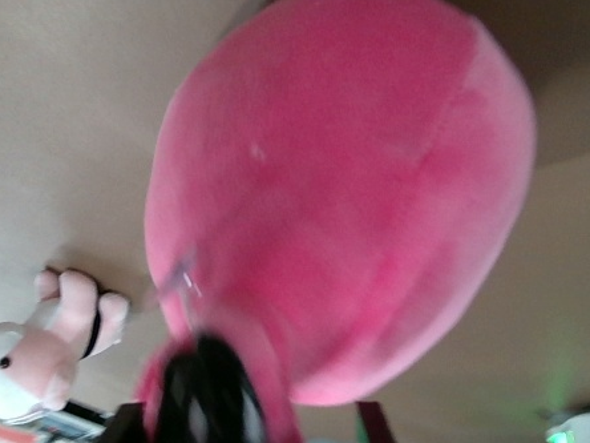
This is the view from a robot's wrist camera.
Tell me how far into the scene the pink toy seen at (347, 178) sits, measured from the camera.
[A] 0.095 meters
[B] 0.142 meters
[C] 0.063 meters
[B] 0.142 meters
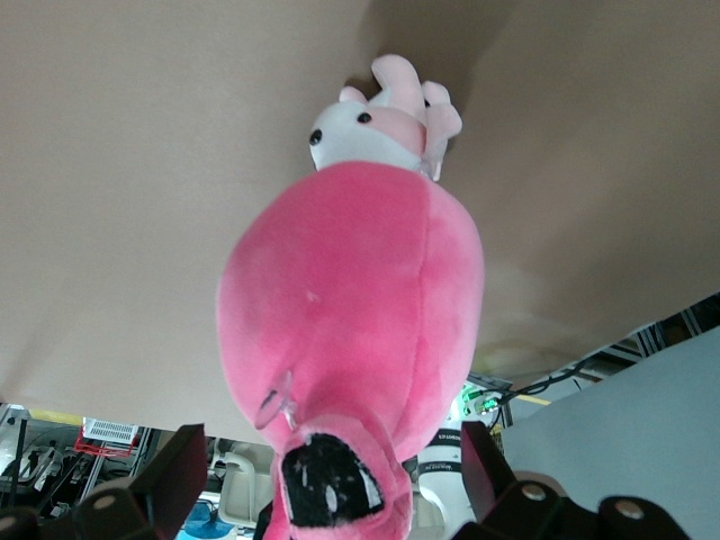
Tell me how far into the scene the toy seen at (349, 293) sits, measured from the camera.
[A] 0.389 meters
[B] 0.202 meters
[B] 0.202 meters
